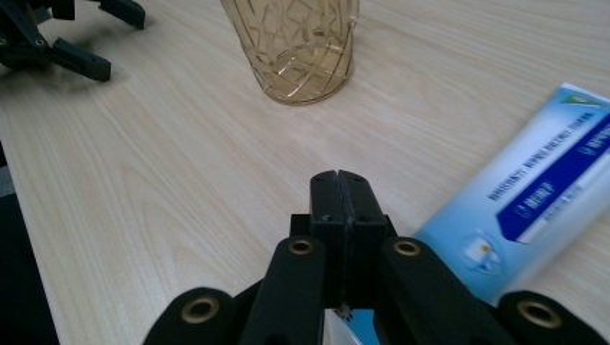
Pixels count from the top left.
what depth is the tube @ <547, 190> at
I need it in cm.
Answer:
12.5 cm
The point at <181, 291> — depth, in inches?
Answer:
6.3 in
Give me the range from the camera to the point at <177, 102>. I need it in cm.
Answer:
24.7 cm
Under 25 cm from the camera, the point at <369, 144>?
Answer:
Yes
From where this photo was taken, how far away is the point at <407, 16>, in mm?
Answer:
250 mm
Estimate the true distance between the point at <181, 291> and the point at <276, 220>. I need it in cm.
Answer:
6.1 cm
